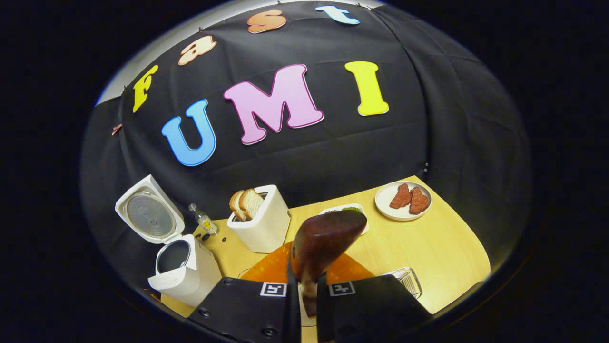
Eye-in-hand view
<question>The point at 257,239: more than 200 millimetres from the lens or not?
A. Yes
B. No</question>
<answer>A. Yes</answer>
<question>The point at 267,273 is how far from the point at 331,67?
A. 1444 millimetres
B. 718 millimetres</question>
<answer>B. 718 millimetres</answer>
<question>nearer the camera? the point at 338,85 or the point at 258,249
A. the point at 258,249
B. the point at 338,85</question>
<answer>A. the point at 258,249</answer>
<question>Work out whether the point at 331,67 or the point at 388,176 is the more distant one.
A. the point at 331,67
B. the point at 388,176</question>
<answer>B. the point at 388,176</answer>
<question>Measure the point at 388,176 to the point at 338,85, straight line.
A. 1093 millimetres
B. 557 millimetres
C. 2147 millimetres
D. 4216 millimetres</question>
<answer>B. 557 millimetres</answer>
